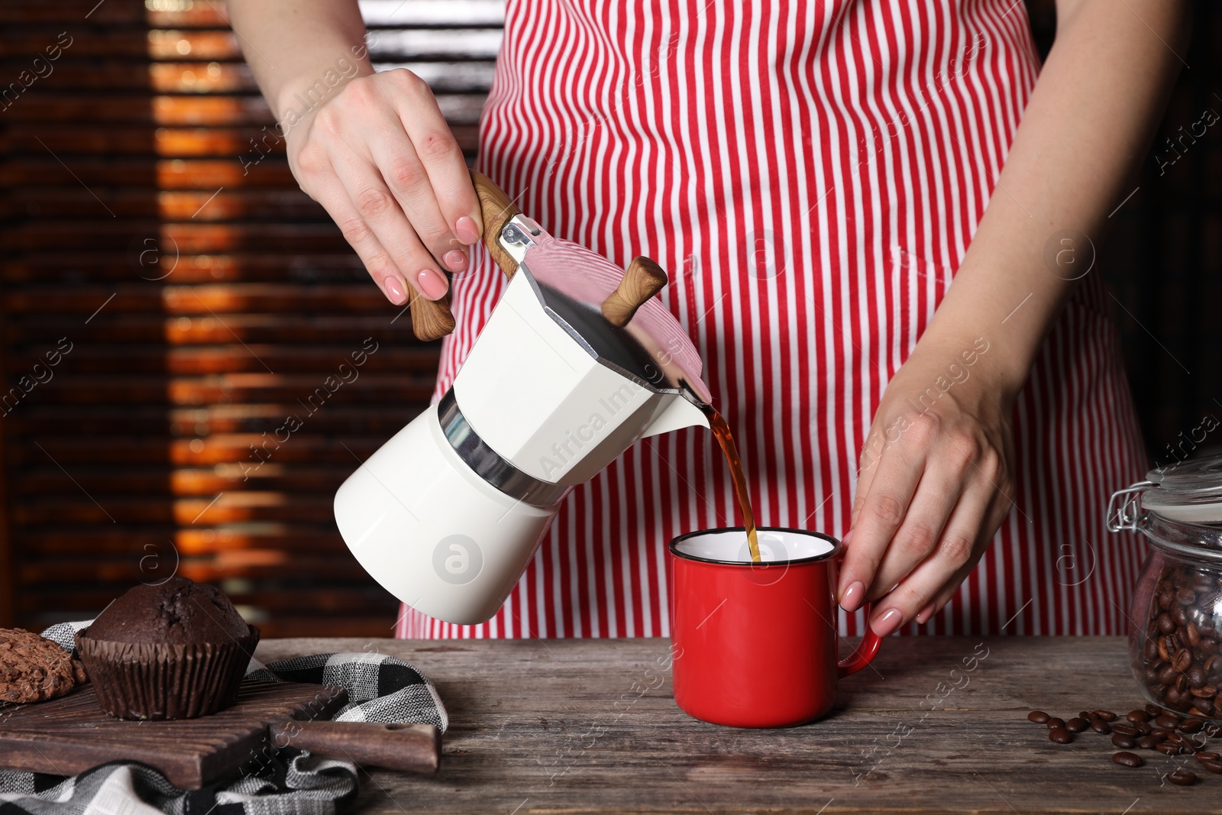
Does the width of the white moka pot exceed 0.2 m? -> no
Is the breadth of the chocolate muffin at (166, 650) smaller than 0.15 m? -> yes
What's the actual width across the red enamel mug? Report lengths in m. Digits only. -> 0.088
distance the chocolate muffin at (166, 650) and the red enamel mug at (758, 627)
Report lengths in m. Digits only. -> 0.253
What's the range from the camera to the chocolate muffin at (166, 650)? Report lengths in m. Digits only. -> 0.664
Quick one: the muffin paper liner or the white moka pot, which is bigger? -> white moka pot
